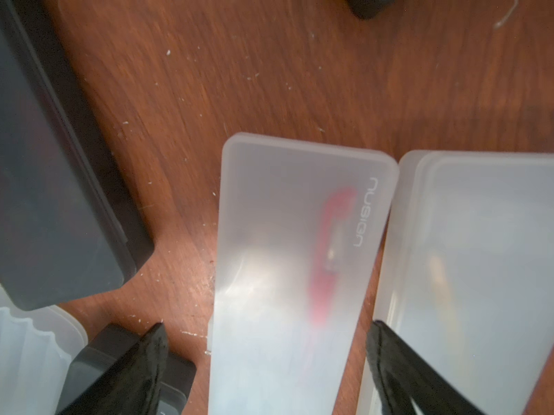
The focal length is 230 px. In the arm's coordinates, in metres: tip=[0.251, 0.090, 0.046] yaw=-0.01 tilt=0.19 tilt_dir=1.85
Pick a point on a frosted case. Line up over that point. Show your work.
Frosted case: at (277, 268)
Spot straight below the gripper: (275, 278)
Error right in the image ≈ 0.002 m
Error up in the image ≈ 0.012 m
Image right, in the arm's axes = (cos(yaw), sin(yaw)) = (cos(-0.01), sin(-0.01)) = (1.000, -0.010)
Image up, in the arm's axes = (-sin(yaw), cos(yaw)) = (0.010, 1.000)
Move = error right × image right + error up × image up = 0.002 × (1.000, -0.010) + 0.012 × (0.010, 1.000) = (0.002, 0.012) m
New position = tip + move = (0.251, 0.090) + (0.002, 0.012) = (0.253, 0.102) m
Distance to move = √(0.002² + 0.012²) = 0.012 m
Lined up already (within 0.02 m)? 0.012 < 0.02, so yes
